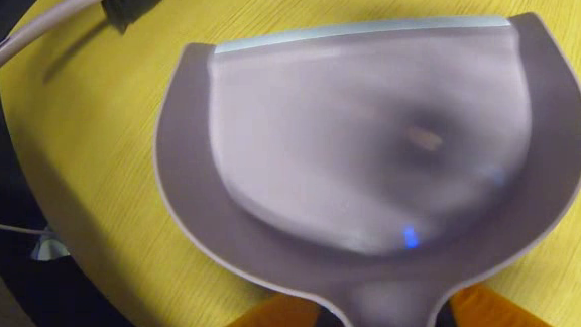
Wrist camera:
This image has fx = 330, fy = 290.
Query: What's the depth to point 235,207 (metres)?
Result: 0.164 metres
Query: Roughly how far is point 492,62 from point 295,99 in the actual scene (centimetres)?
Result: 11.1 centimetres
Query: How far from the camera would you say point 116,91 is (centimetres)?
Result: 22.9 centimetres
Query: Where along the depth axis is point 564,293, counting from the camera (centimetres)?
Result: 10.6 centimetres
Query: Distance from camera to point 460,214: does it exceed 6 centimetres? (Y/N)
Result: Y
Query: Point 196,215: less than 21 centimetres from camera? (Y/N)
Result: Y
